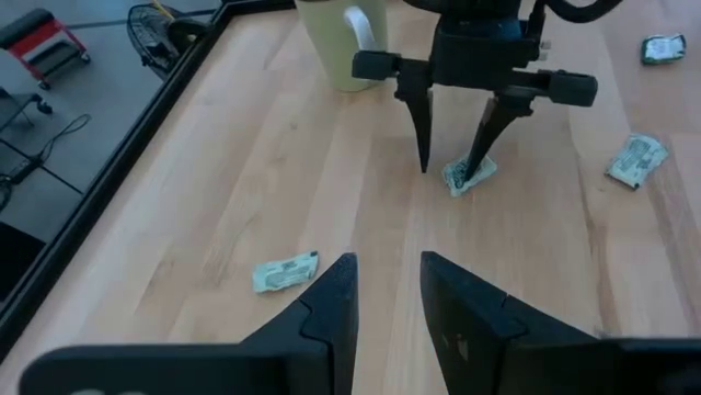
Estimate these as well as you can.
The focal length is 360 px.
Query: Find the distance between the white mug seen at (341, 44) and the camera. Report lengths in centimetres. Reply in plain English.
Result: Relative to the camera, the white mug seen at (341, 44) sits at a depth of 36.9 cm.
Query: How far back from the lens is the point at (251, 29) (centimetres)? Reply in plain English.
Result: The picture puts the point at (251, 29) at a depth of 57.5 cm.
Query: How far back from the lens is the point at (284, 27) (centimetres)? Reply in plain English.
Result: The camera is separated from the point at (284, 27) by 55.2 cm.
Query: Which is further into the scene, the point at (532, 228) or the point at (514, 137)? Reply in plain English.
Result: Comparing the point at (514, 137) and the point at (532, 228), the more distant object is the point at (514, 137).
Query: How far is it from the point at (426, 15) over to the white mug seen at (341, 44) (centimetres)? Reply in plain English.
Result: The vector from the point at (426, 15) to the white mug seen at (341, 44) has a length of 18.6 cm.
Query: Between the point at (514, 137) and the point at (251, 29), how far is it (centimetres)? Reply in plain English.
Result: The real-world distance between the point at (251, 29) and the point at (514, 137) is approximately 45.5 cm.
Query: Give me the direct distance from the point at (532, 228) to the point at (241, 202). Report lengths in centimetres. Reply in plain English.
Result: The estimated distance from the point at (241, 202) to the point at (532, 228) is 27.4 cm.
Query: Estimate the camera's range to the point at (241, 202). Report lengths in centimetres. Reply in plain English.
Result: The z-distance from the camera to the point at (241, 202) is 36.8 cm.
